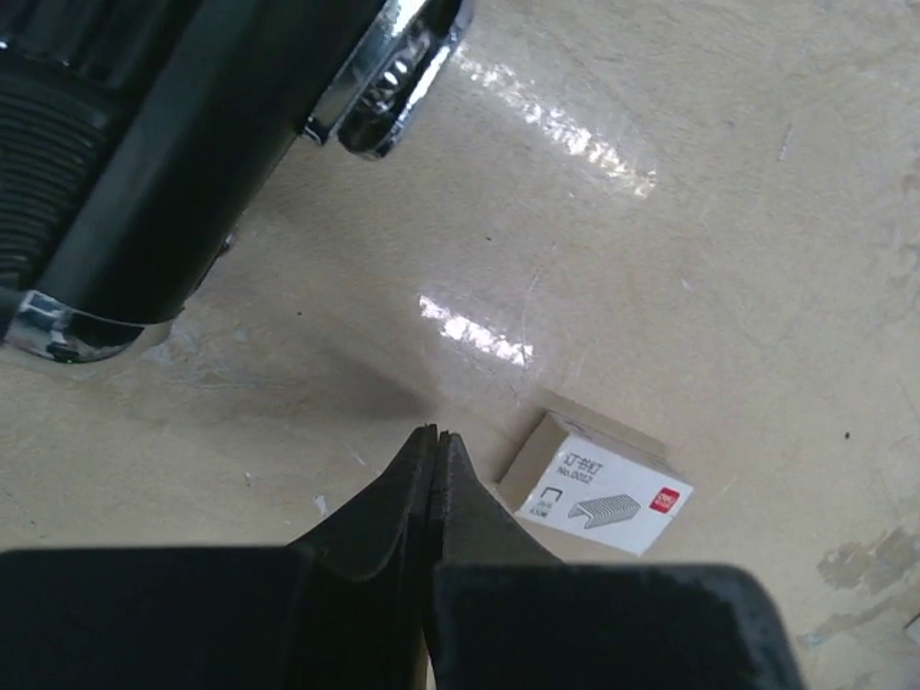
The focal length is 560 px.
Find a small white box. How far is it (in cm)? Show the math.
Pixel: (572, 482)
Opposite edges: (575, 535), (616, 441)
Span in the image = √((616 - 575)² + (535 - 441)²) = 103 px
Actual span ≈ 3.2 cm
Depth = focal length · actual span / span in the image = 560 · 3.2 / 103 = 17.4 cm
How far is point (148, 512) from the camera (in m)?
0.153
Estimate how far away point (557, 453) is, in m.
0.159
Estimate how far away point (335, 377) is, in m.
0.147
